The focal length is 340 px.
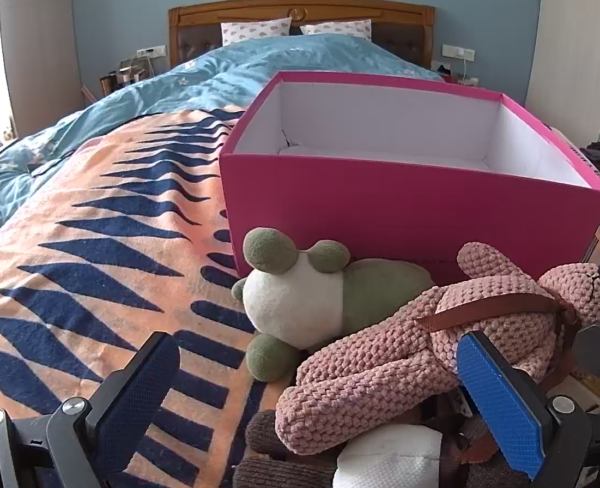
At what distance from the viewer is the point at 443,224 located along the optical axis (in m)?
0.20

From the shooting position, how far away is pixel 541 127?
0.866 ft

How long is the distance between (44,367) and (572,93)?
8.045 ft

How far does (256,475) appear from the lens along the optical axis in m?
0.13

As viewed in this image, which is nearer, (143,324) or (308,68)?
(143,324)

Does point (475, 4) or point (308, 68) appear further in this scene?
point (475, 4)

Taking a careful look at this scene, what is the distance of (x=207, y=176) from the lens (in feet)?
1.21

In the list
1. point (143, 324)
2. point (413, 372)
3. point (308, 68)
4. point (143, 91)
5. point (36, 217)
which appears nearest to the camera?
point (413, 372)

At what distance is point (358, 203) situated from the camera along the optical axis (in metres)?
0.19

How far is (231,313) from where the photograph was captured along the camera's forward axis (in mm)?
235

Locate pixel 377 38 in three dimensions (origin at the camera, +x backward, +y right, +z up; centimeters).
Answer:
(-179.8, 47.2, 129.9)

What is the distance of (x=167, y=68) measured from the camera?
209.3 cm

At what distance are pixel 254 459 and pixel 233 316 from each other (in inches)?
4.30

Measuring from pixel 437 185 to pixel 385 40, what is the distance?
209.9 cm

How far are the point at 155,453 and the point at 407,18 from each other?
2336 millimetres

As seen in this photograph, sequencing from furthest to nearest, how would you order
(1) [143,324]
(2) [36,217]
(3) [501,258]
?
(2) [36,217] > (1) [143,324] > (3) [501,258]

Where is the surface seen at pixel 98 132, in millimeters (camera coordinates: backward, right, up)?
(-914, -662, 359)

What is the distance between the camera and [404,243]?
207 mm

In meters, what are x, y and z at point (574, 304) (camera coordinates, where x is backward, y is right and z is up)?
(-0.118, 0.129, -0.029)

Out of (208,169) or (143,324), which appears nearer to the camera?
(143,324)

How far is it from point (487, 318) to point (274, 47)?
1815 millimetres

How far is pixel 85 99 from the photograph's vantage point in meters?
2.21

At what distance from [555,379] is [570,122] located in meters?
2.22
